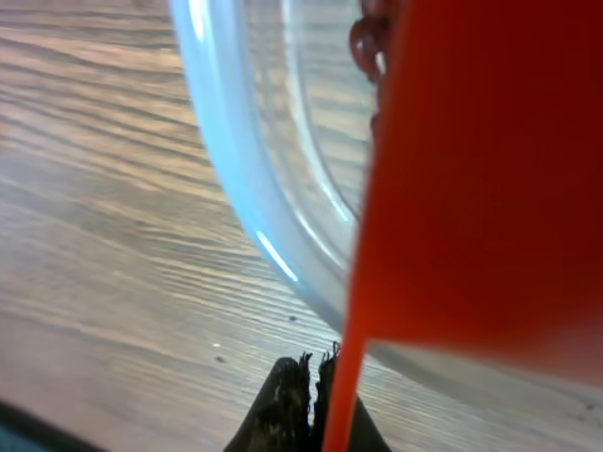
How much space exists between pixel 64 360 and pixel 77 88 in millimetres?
234

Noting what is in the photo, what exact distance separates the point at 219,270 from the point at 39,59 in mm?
103

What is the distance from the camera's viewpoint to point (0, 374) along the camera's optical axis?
0.386 meters

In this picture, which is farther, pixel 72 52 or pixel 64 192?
pixel 64 192

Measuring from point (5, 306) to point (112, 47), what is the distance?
242mm

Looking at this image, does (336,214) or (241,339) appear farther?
(241,339)

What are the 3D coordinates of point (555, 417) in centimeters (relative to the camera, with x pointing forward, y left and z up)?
(14.7, -9.5, -7.2)

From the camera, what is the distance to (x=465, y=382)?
153 mm

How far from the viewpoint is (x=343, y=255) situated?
0.138 metres

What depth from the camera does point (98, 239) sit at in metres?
0.200

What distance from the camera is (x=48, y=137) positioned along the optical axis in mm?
172

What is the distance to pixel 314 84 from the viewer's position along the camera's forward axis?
11.3 cm

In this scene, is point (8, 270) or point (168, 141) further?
point (8, 270)

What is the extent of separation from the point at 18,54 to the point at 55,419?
374 millimetres

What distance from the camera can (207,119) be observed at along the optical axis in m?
0.133

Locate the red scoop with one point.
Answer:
(549,163)

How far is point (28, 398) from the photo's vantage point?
39.4cm

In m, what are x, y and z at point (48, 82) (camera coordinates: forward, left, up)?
(0.155, 0.094, 0.054)
